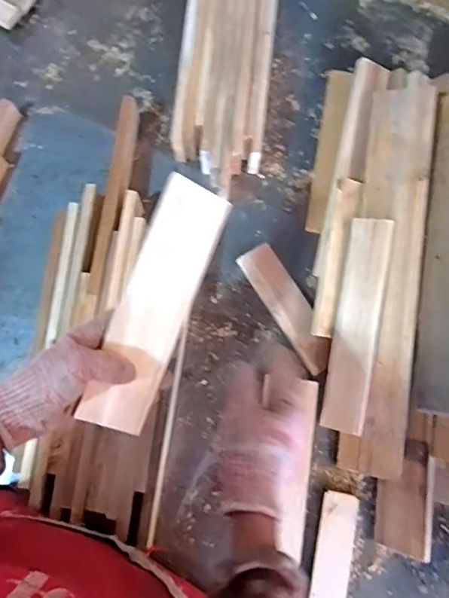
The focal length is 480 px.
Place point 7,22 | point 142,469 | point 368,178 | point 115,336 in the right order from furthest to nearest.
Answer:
point 7,22, point 368,178, point 142,469, point 115,336

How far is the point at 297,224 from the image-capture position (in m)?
0.699

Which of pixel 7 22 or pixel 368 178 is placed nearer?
pixel 368 178

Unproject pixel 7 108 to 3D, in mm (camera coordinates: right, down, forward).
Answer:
(-318, -279, 701)

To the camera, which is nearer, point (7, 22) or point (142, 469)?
point (142, 469)

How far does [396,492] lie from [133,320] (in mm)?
414

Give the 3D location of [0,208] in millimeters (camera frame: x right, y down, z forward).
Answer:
(-331, -134, 706)

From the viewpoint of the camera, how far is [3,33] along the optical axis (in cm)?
75.2

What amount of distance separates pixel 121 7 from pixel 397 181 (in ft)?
1.683

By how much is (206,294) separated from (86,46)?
1.443ft

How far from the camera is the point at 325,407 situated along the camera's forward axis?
25.29 inches

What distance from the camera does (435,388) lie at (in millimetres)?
586

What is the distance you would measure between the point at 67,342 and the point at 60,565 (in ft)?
0.653

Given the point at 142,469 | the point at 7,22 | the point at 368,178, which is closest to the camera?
the point at 142,469

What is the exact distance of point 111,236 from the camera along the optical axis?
0.645 metres

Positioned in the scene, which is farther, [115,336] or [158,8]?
[158,8]

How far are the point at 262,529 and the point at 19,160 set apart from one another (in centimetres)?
61.5

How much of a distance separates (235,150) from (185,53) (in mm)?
160

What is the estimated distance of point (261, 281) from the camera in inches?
26.23

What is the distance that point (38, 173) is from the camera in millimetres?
714

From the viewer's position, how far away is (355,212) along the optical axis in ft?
2.150

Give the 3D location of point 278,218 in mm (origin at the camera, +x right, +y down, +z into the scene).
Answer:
(79, -119, 702)

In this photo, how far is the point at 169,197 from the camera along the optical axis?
1.550ft
